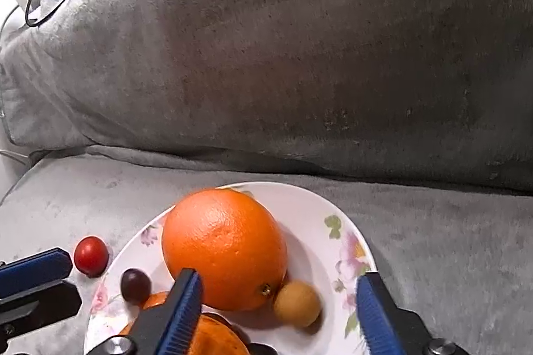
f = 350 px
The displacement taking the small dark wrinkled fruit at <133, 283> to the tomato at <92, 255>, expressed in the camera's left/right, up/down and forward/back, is 6.6 centimeters left, 0.2 centimeters up and 6.3 centimeters forward.
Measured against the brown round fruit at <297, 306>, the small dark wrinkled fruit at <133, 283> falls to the left in the image.
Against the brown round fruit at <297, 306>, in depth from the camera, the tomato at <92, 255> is farther.
